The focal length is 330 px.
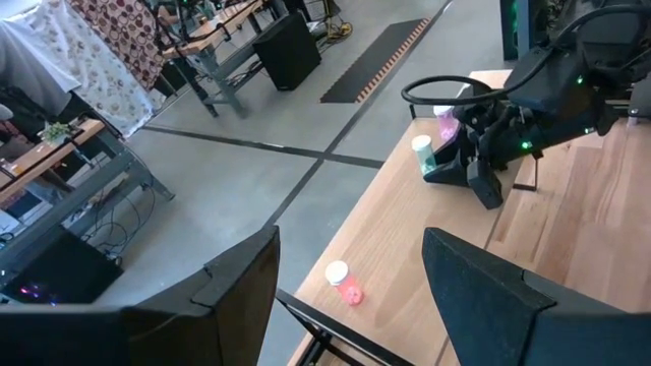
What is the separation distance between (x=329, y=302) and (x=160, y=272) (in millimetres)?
2254

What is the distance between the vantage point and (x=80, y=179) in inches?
105.56

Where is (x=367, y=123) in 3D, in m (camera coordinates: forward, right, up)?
(2.516, 0.306, 0.474)

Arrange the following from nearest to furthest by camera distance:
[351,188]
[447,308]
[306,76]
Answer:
[447,308]
[351,188]
[306,76]

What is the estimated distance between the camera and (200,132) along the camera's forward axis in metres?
3.740

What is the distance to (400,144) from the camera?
1.900ft

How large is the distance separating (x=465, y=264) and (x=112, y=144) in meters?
3.088

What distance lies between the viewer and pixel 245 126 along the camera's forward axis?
3351 mm

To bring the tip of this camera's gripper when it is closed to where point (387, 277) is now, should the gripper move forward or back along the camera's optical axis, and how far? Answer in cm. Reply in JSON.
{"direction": "forward", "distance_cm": 29.7}

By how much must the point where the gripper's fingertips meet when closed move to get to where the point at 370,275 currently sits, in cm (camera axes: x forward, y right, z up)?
(30.9, 4.5, -9.5)

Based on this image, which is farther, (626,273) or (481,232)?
(626,273)

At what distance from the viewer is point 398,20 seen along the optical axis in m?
3.650

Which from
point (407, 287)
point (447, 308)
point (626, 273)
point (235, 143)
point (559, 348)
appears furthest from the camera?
point (235, 143)

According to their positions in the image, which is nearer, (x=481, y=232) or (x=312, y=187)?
(x=481, y=232)

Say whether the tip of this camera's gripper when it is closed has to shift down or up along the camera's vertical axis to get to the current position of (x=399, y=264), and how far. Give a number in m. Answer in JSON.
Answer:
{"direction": "down", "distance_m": 0.080}

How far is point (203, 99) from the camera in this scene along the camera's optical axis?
146.59 inches

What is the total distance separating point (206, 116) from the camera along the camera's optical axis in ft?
13.151

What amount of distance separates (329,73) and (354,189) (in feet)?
5.933

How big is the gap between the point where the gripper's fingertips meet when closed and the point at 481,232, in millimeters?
339

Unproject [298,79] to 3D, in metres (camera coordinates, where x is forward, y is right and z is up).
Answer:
(3.477, -0.307, 1.118)

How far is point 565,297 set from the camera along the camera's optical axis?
0.208ft

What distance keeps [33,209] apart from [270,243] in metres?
3.359

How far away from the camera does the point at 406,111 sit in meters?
2.410

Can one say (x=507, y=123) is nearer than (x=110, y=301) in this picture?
Yes

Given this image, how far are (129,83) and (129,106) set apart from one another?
0.297m

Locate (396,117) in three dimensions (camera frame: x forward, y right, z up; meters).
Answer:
(2.409, 0.502, 0.499)

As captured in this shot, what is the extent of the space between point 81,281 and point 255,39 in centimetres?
257.1
